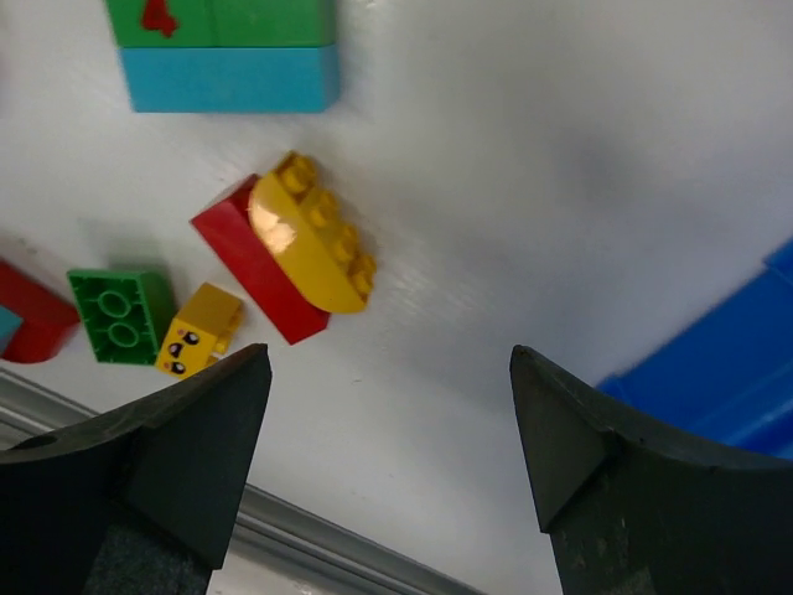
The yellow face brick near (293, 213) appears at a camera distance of 17 centimeters.
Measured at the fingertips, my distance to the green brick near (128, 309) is 13 centimeters.
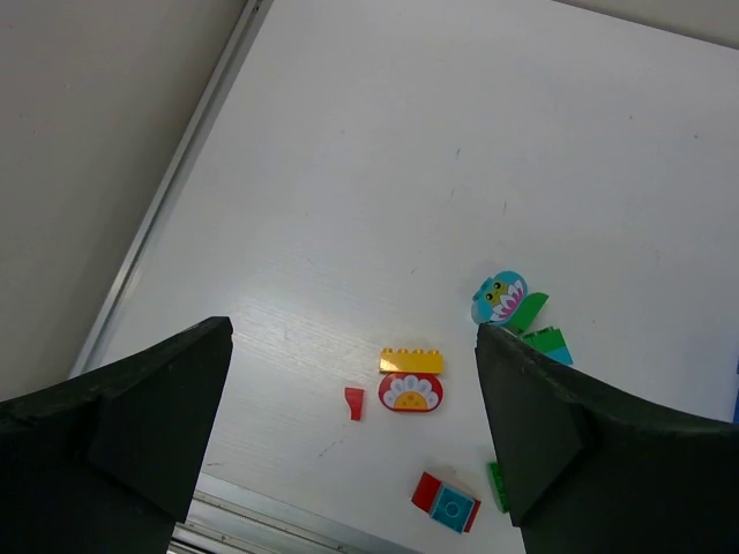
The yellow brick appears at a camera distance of 46 centimeters.
